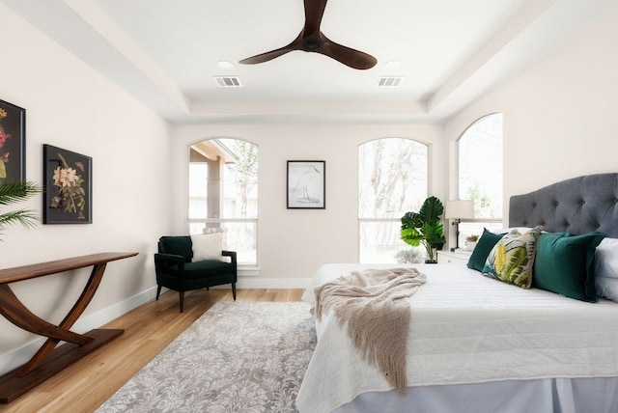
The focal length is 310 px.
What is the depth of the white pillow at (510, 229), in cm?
279.2
